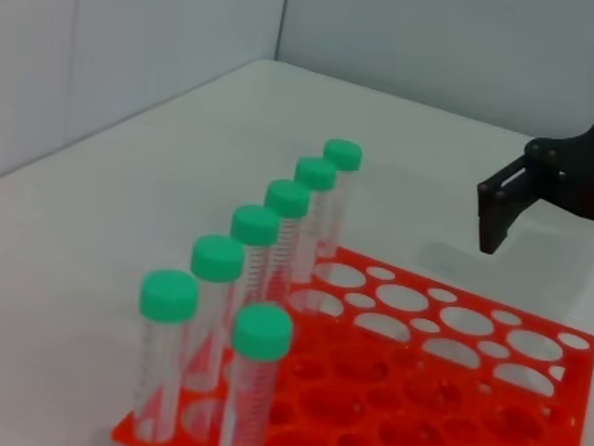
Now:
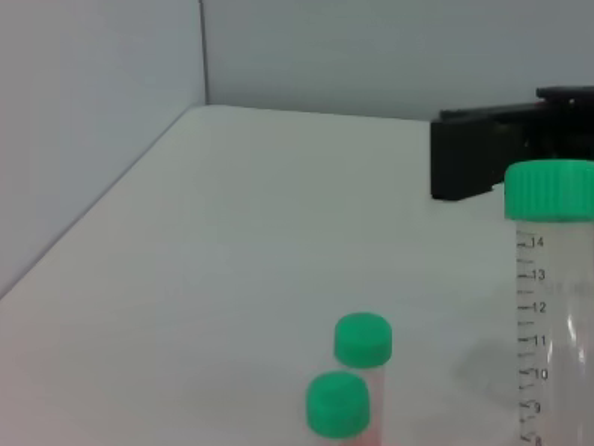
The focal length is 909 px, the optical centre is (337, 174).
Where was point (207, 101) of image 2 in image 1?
[275, 56]
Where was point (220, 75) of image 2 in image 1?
[290, 39]
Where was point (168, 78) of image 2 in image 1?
[249, 27]
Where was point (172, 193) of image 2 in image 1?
[232, 108]
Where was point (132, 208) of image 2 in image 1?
[199, 109]
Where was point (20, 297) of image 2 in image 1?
[106, 138]
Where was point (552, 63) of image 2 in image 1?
[558, 87]
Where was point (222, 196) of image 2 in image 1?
[269, 119]
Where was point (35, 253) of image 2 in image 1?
[122, 115]
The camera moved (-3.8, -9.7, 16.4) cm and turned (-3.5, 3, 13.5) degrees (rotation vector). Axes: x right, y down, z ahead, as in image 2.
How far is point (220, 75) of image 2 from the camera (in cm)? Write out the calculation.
In image 1: (290, 39)
Lens distortion: small
Without the rotation = (290, 39) rotated by (3.5, -3, -13.5) degrees = (204, 2)
Disparity in y = 2 - 75 = -73 px
Pixels from centre = 2 - 174 = -172 px
Depth = (focal length · move down - pixels from centre · move ahead) / disparity = (909 · (-9.7) - (-172) · 16.4) / (-73) = (-8817.3 - (-2820.8)) / (-73) = -5996.5 / (-73) = 82.1 cm
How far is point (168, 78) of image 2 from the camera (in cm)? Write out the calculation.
In image 1: (249, 27)
Lens distortion: small
Without the rotation = (249, 27) rotated by (3.5, -3, -13.5) degrees = (161, -1)
Disparity in y = -1 - 78 = -79 px
Pixels from centre = -1 - 174 = -175 px
Depth = (focal length · move down - pixels from centre · move ahead) / disparity = (909 · (-9.7) - (-175) · 16.4) / (-79) = (-8817.3 - (-2870)) / (-79) = -5947.3 / (-79) = 75.3 cm
